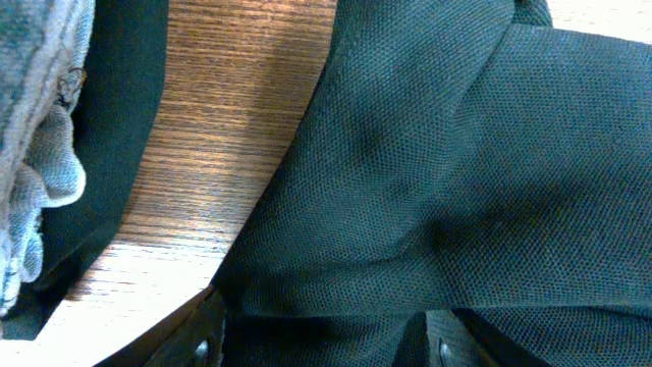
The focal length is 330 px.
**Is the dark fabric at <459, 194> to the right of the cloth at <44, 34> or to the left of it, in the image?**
Right.

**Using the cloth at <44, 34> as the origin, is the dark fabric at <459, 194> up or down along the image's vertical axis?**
Down.

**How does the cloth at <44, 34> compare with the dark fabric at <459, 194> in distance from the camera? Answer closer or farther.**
Closer.

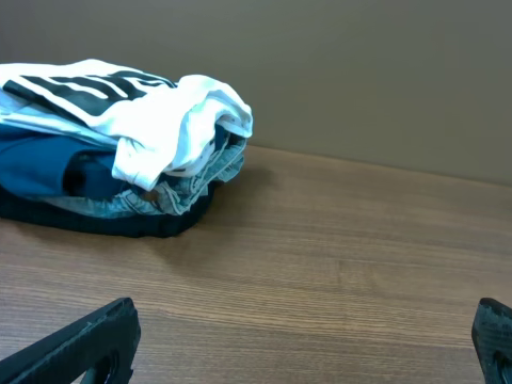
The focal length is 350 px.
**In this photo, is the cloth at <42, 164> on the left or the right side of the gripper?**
Left.

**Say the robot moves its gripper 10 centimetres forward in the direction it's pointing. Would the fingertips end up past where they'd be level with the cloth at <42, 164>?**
Nope.

